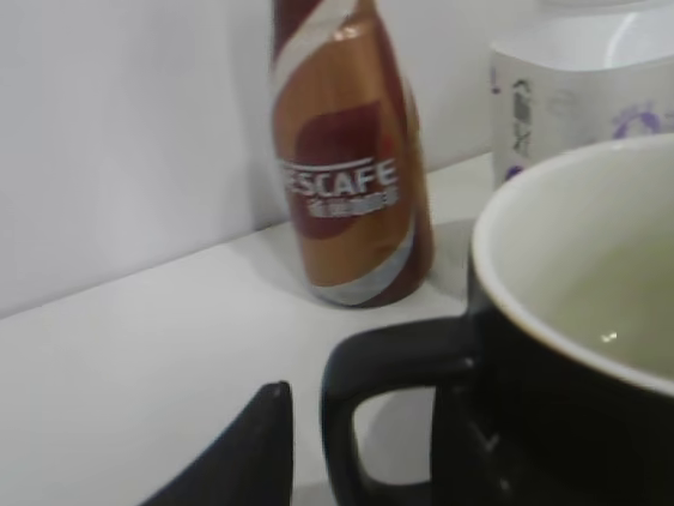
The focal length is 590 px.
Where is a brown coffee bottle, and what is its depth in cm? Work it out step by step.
Pixel: (346, 126)
Edge pixels: (279, 158), (418, 142)
Span in pixels = √((418 − 279)² + (158 − 142)²) = 140 px
Real span ≈ 5.1 cm
Distance from the camera = focal length × real span / span in pixels = 590 × 5.1 / 140 = 21.5 cm
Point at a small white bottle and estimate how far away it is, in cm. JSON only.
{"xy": [596, 71], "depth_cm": 15.9}
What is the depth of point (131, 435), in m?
0.200
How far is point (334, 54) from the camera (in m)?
0.193
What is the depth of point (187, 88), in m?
0.268
